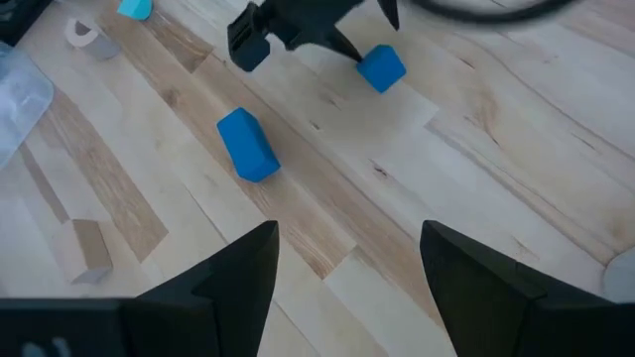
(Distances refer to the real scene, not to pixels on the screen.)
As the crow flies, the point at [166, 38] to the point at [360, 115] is 10.3 in.
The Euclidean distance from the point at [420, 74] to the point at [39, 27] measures 21.1 in.
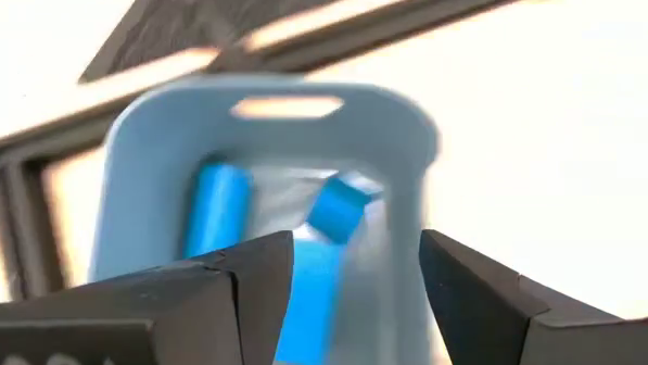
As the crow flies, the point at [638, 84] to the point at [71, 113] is 15.0 in.
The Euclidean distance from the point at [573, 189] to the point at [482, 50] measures 4.4 in.
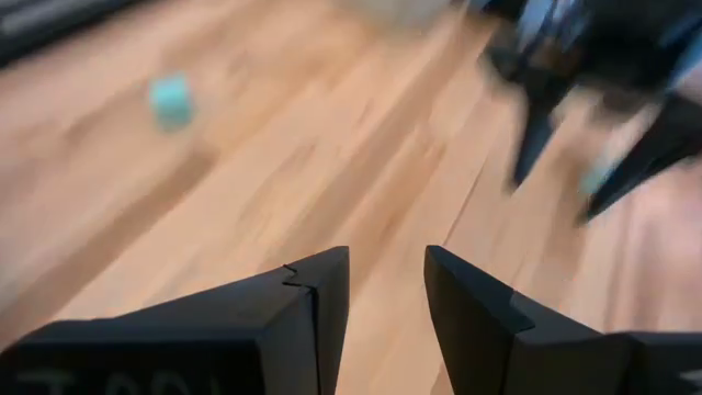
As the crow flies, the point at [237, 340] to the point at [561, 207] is 17.7 in.
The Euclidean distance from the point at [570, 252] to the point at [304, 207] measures 11.3 in.
